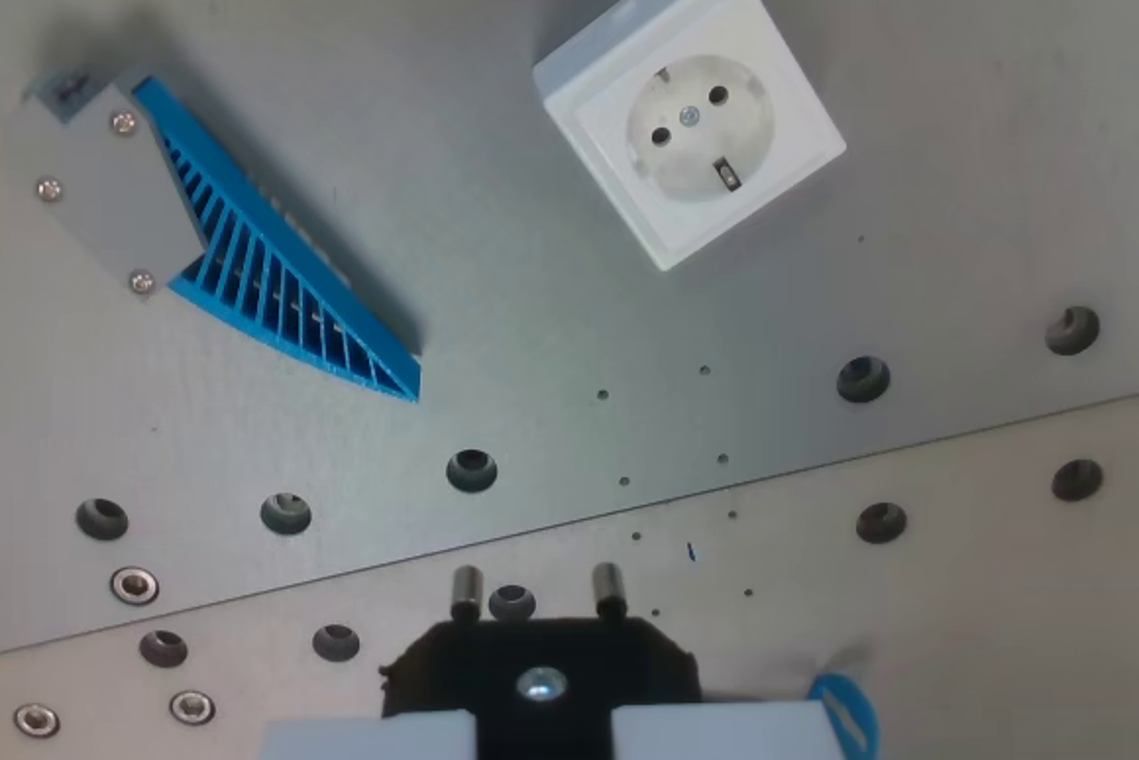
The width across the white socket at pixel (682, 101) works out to 6.0 centimeters.
